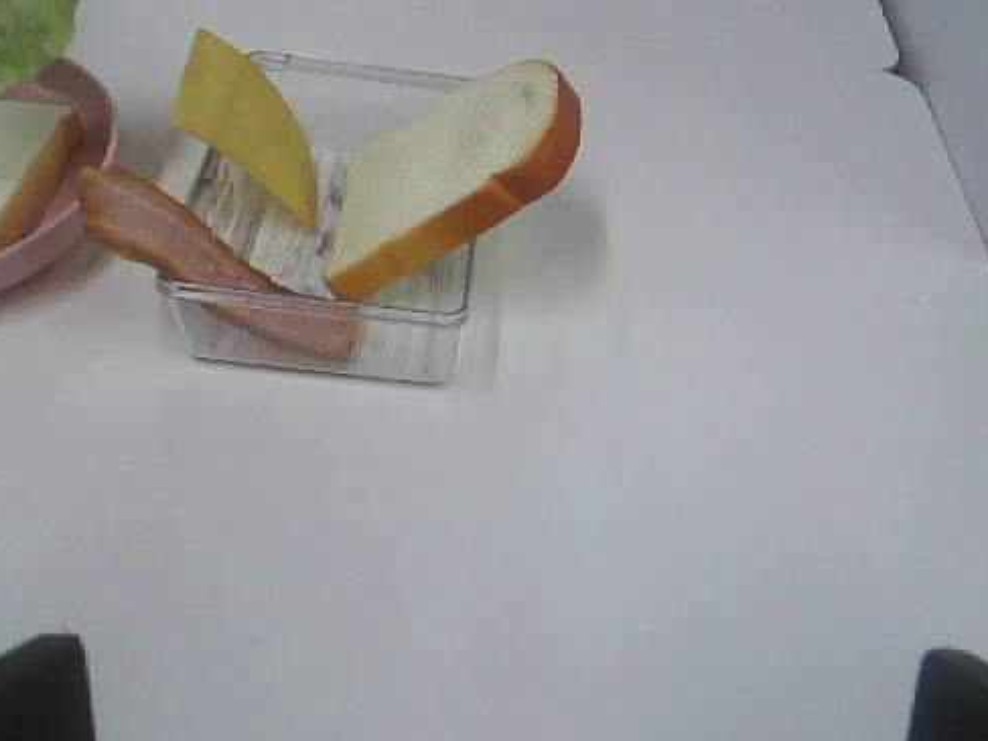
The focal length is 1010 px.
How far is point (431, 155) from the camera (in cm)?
47.1
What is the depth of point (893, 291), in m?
0.526
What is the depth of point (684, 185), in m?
0.569
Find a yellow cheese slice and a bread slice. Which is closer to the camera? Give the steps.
Yellow cheese slice: pixel (232, 106), depth ≈ 49.1 cm
Bread slice: pixel (494, 147), depth ≈ 44.4 cm
Compare the depths: 44.4 < 49.1
Closer: bread slice
